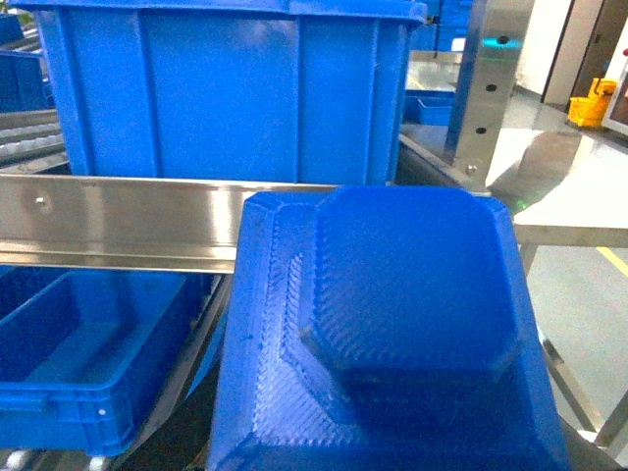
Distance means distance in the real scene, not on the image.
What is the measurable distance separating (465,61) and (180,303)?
2.647 feet

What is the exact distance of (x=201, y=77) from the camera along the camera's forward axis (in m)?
0.344

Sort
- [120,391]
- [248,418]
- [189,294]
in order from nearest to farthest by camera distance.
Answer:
[248,418]
[120,391]
[189,294]

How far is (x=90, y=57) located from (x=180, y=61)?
0.254ft

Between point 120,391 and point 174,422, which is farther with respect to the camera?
point 120,391

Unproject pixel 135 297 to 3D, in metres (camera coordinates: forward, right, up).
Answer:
(1.047, -0.495, -0.138)

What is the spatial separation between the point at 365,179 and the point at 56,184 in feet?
0.954

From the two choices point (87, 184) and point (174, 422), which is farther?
point (87, 184)

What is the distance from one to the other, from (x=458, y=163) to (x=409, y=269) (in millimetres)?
484

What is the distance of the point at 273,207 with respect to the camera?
0.236ft

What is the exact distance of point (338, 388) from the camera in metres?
0.066

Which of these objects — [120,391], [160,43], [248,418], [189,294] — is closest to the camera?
[248,418]

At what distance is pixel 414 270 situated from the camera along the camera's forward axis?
0.219ft

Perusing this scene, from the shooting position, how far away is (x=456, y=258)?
6.6 cm

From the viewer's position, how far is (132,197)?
1.229 ft

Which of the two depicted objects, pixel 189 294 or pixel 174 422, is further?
pixel 189 294

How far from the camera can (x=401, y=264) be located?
0.221 ft

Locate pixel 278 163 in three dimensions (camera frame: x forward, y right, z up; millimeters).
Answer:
(375, -42, 78)

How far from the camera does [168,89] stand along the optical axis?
34.9 cm

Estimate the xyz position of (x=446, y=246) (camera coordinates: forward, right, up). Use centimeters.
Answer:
(6.7, 2.1, 0.0)

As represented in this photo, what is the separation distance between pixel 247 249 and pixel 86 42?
0.367 m

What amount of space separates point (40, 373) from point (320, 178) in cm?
88.3

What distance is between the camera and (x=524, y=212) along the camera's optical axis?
681 mm
